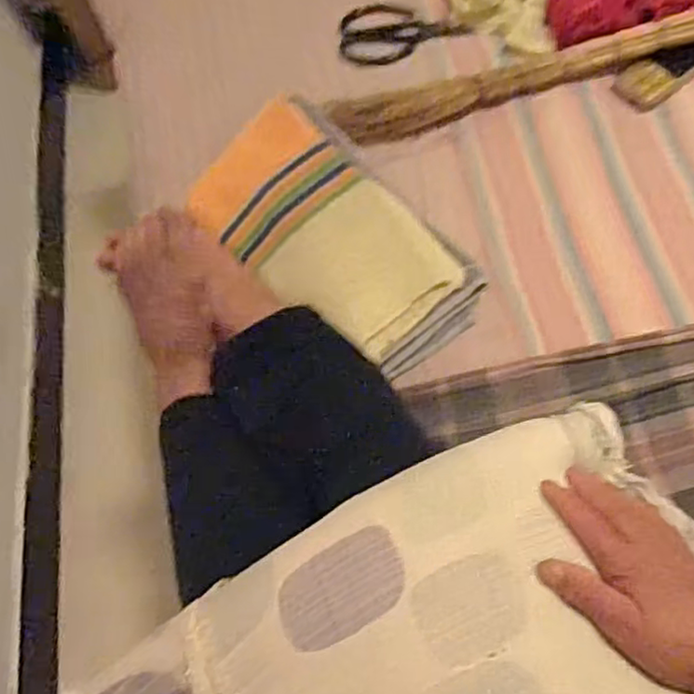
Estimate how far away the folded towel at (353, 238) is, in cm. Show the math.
Opposite edges: (231, 140), (446, 344)
Physical span: about 31.6 cm
Span in pixels = sqrt((446 - 231)^2 + (344 - 140)^2) = 296 px
Focal length: about 670 px
Depth = focal length * physical span / span in pixels = 670 * 31.6 / 296 = 71.5 cm
